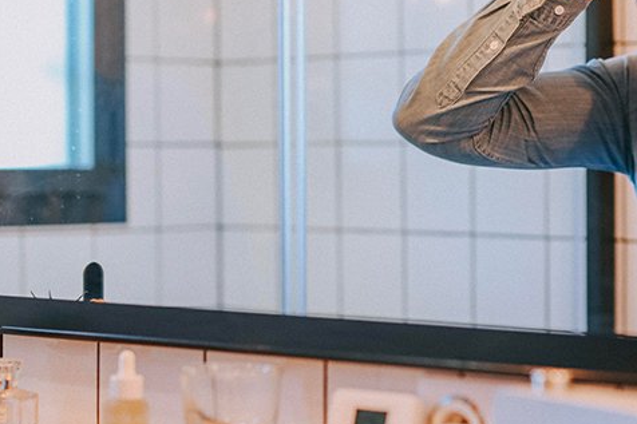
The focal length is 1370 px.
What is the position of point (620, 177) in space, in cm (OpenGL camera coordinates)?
(32, 4, -142)

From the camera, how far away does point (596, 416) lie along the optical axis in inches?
44.5

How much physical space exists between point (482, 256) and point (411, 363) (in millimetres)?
236

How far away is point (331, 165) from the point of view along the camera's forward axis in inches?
70.1

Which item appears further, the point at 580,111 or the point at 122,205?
the point at 122,205

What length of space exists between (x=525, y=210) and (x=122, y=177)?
62cm

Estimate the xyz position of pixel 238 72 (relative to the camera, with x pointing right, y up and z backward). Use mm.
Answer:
(-109, 191, -1888)

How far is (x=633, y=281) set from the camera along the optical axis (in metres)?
1.38

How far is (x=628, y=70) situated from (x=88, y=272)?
787mm

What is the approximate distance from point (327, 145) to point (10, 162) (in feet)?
1.50

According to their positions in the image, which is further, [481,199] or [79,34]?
[79,34]

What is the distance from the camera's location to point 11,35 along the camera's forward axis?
1931 mm

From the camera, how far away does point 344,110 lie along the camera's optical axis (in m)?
1.77

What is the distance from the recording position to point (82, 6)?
6.19 ft

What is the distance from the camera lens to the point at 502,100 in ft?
4.88

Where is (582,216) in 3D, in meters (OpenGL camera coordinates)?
(0.28, 0.00, -1.46)

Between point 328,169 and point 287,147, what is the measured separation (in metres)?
0.07

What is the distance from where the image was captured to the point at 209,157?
1.84 meters

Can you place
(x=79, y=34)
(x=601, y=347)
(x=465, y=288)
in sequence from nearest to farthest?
(x=601, y=347)
(x=465, y=288)
(x=79, y=34)

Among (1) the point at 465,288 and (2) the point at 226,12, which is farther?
(2) the point at 226,12

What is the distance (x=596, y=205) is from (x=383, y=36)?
415mm

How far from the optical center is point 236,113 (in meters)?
1.86

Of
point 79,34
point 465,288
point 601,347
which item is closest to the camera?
point 601,347
